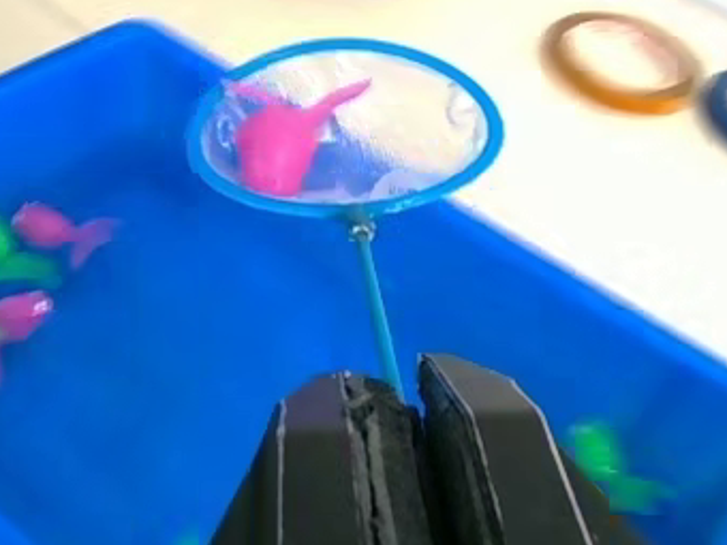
Behind the point at (390, 411), at a greater camera distance, sits the point at (93, 71), by 248 mm.
Behind the pink fish located at (276, 137), at a greater camera distance, sits the point at (687, 86), by 341 mm.
Behind the point at (345, 441), at a greater camera distance, sits the point at (78, 300), by 246 mm.
A straight line from the pink fish located at (276, 137) to the point at (687, 86) would be 418 mm long.
Looking through the camera, the point at (557, 522) is about 63 mm away.
